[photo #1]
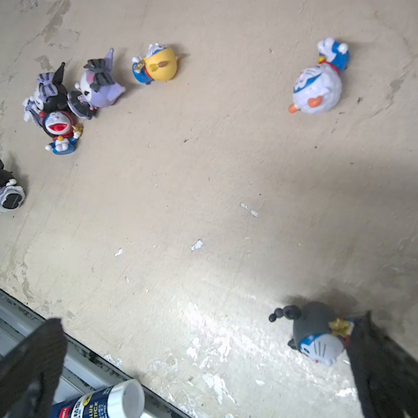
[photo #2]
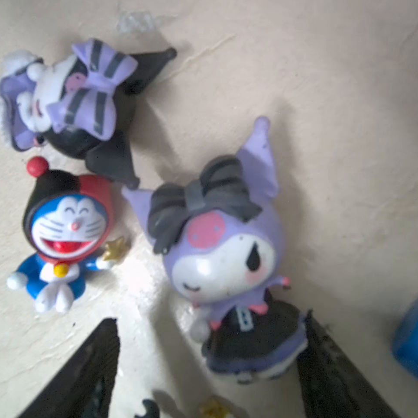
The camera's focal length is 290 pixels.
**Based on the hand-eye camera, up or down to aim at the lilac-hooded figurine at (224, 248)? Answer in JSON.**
{"estimate": "up"}

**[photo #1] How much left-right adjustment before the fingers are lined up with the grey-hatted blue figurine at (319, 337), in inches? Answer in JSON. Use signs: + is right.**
{"right_in": 2.4}

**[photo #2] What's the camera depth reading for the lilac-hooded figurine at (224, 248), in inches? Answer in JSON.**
{"estimate_in": 3.0}

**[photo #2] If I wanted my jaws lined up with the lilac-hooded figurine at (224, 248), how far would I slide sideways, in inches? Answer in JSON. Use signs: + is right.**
{"right_in": 0.2}

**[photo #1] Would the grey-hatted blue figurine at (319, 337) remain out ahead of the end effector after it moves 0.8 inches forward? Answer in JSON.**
{"estimate": true}

